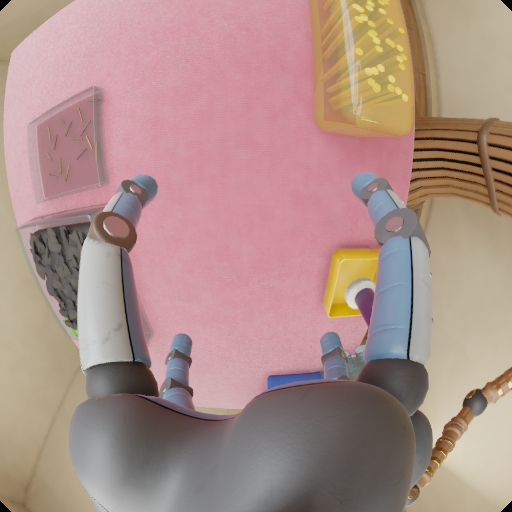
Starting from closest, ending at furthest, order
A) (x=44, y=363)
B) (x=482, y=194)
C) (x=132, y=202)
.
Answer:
1. (x=132, y=202)
2. (x=482, y=194)
3. (x=44, y=363)

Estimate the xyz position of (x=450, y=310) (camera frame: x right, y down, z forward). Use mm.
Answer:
(1320, 370, 989)

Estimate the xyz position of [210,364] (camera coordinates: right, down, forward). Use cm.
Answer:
(-20.8, 49.5, 87.4)

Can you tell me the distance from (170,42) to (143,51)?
0.261 ft

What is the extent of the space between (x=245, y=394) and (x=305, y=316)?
26.56 inches

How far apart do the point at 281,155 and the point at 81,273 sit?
513 millimetres

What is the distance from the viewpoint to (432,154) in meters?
0.599

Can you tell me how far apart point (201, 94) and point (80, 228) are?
1.657 feet

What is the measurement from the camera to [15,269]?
1181mm

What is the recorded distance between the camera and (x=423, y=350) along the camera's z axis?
4.2cm

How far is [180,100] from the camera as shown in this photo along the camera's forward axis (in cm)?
41.0

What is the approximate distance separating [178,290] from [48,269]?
0.530 m

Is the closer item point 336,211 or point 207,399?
point 336,211

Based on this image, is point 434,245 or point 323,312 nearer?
point 323,312

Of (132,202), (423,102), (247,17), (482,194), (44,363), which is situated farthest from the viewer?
(44,363)

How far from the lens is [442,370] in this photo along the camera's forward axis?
94.6cm

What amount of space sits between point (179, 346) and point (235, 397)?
1130 mm

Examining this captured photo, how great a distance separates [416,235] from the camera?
66 millimetres

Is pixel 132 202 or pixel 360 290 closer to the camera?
pixel 132 202

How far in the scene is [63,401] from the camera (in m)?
1.437

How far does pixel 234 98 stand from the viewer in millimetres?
415

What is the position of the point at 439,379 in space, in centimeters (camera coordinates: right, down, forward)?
(132.6, 89.3, 94.8)

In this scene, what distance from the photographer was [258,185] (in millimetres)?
521
